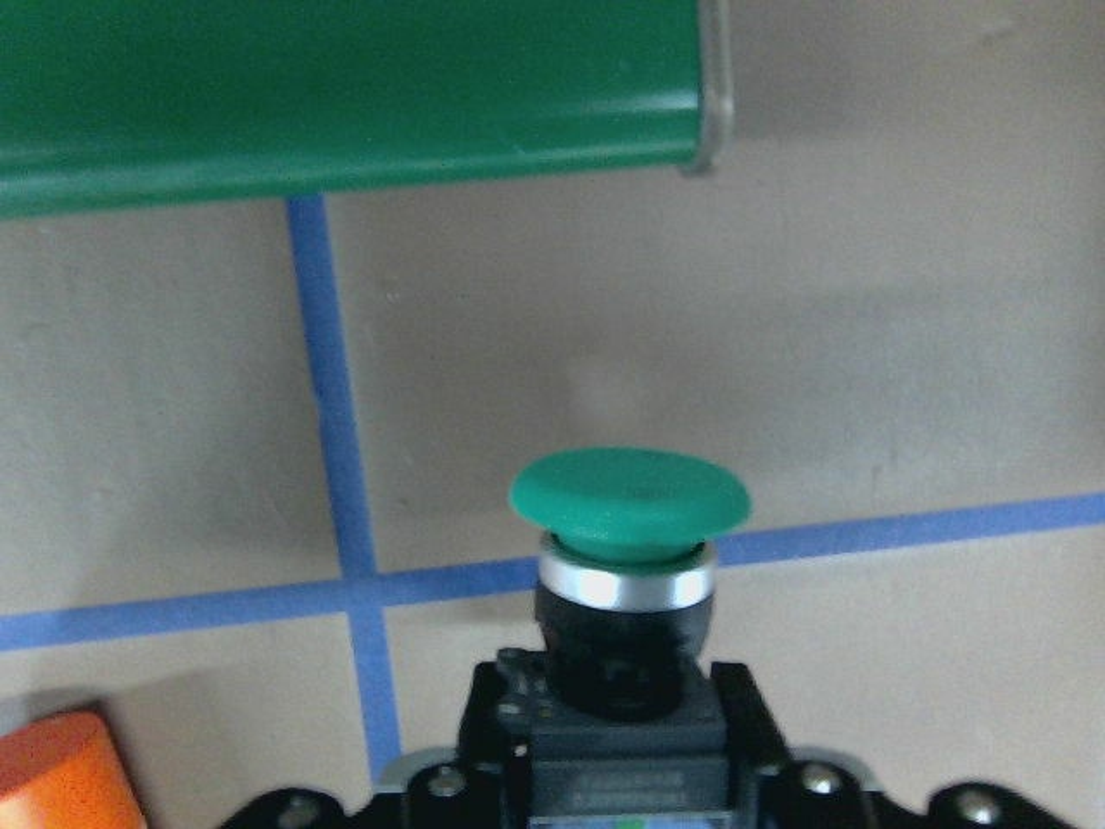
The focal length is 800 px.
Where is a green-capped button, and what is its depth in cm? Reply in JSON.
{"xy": [618, 505], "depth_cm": 12.9}
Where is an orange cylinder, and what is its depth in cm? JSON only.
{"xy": [63, 781], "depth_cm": 18.6}
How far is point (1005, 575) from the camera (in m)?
0.25
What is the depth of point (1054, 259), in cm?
23.2
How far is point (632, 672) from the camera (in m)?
0.13
